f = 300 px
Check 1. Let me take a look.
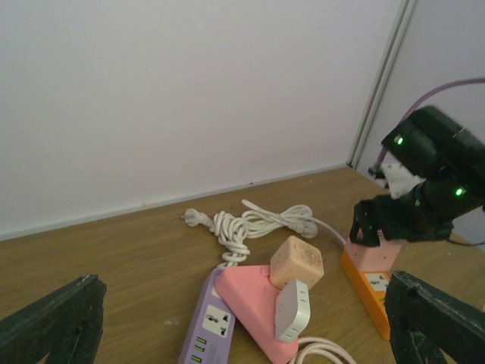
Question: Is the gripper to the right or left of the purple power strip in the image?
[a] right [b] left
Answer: a

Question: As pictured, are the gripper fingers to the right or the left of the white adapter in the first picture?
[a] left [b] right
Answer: a

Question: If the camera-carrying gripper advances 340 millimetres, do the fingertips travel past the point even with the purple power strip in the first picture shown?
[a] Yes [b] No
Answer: a

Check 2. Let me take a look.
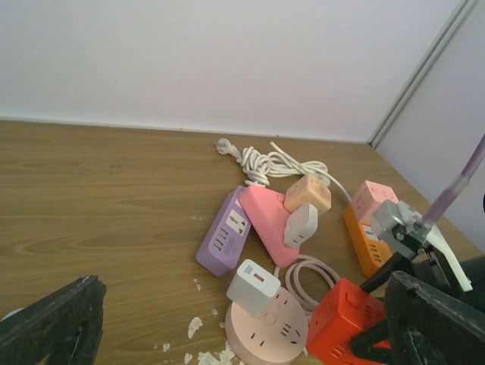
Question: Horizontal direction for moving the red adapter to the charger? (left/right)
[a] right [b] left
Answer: b

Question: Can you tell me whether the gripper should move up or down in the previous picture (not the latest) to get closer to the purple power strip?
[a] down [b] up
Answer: a

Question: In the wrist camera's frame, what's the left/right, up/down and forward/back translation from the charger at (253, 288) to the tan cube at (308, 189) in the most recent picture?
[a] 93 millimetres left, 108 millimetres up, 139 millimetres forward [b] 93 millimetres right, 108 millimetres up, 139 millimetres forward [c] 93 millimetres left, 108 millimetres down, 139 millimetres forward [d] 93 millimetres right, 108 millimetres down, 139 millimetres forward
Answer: b

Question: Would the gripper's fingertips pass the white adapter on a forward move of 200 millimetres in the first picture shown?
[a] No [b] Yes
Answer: b

